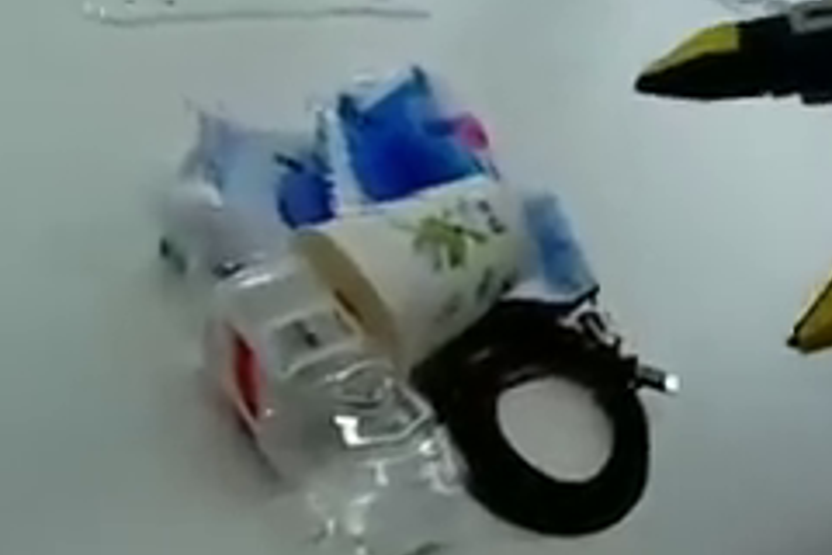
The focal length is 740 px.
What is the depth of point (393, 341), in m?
0.271
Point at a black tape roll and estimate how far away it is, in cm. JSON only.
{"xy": [525, 338], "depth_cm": 35.3}
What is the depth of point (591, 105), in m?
0.589
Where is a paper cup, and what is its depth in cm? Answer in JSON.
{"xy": [417, 268], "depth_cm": 27.4}
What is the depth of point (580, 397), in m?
0.352
